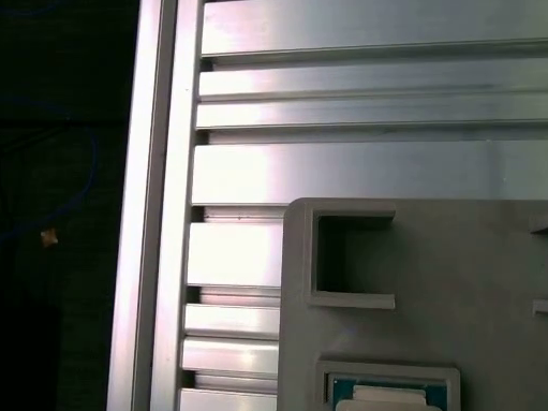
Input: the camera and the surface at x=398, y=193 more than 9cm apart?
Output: yep
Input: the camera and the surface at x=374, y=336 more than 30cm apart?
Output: nope
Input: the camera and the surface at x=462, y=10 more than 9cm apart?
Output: yep
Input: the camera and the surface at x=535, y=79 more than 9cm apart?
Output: yep
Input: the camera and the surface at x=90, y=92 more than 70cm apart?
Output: yep
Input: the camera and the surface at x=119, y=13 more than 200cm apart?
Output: nope
